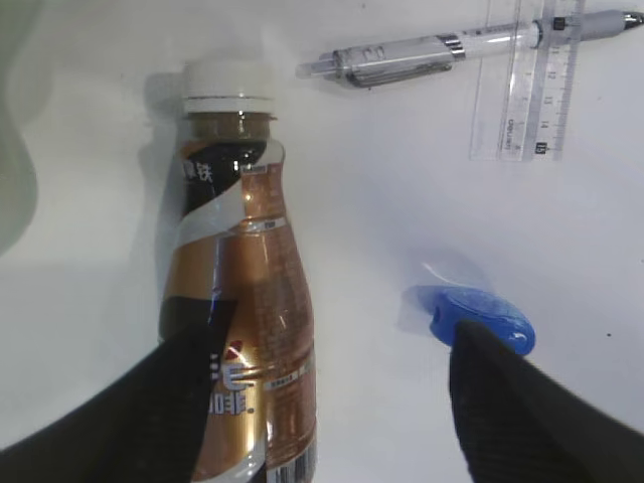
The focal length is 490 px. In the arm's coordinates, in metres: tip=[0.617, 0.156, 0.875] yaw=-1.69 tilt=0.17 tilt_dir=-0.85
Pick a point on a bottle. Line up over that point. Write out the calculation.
Bottle: pixel (247, 272)
Spot straight below the gripper: (304, 242)
Offset right in the picture ≈ -0.023 m
Offset up in the picture ≈ 0.004 m
Picture right, in the arm's axes = (cos(yaw), sin(yaw)) = (cos(-1.69), sin(-1.69)) = (-0.119, -0.993)
Picture up, in the arm's axes = (-sin(yaw), cos(yaw)) = (0.993, -0.119)
Move = offset right × picture right + offset up × picture up = -0.023 × (-0.119, -0.993) + 0.004 × (0.993, -0.119) = (0.007, 0.022) m
Target = tip + move = (0.617, 0.156) + (0.007, 0.022) = (0.624, 0.178) m
Length of the move = √(0.007² + 0.022²) = 0.023 m
Already lined up (within 0.02 m)? 0.023 ≥ 0.02, so no
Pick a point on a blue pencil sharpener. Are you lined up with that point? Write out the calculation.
Blue pencil sharpener: pixel (483, 312)
Spot straight below the gripper: (304, 242)
Offset right in the picture ≈ 0.071 m
Offset up in the picture ≈ -0.025 m
Picture right, in the arm's axes = (cos(yaw), sin(yaw)) = (cos(-1.69), sin(-1.69)) = (-0.119, -0.993)
Picture up, in the arm's axes = (-sin(yaw), cos(yaw)) = (0.993, -0.119)
Move = offset right × picture right + offset up × picture up = 0.071 × (-0.119, -0.993) + (-0.025) × (0.993, -0.119) = (-0.033, -0.068) m
Target = tip + move = (0.617, 0.156) + (-0.033, -0.068) = (0.584, 0.088) m
Length of the move = √((-0.033)² + (-0.068)²) = 0.076 m
Lined up (within 0.02 m)? 0.076 ≥ 0.02, so no
